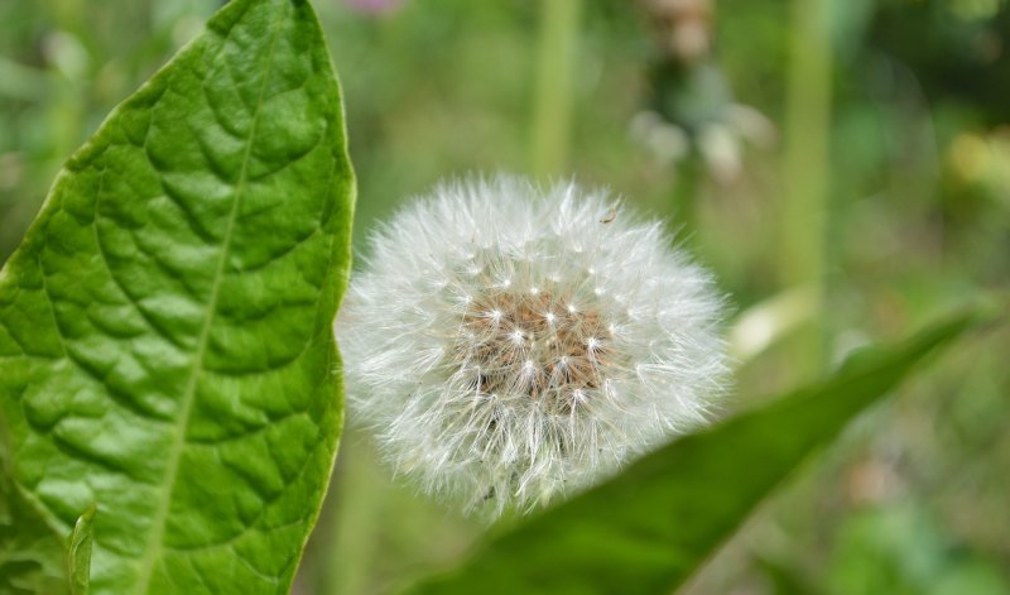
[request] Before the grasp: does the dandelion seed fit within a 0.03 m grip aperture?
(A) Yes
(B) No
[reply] (B) No
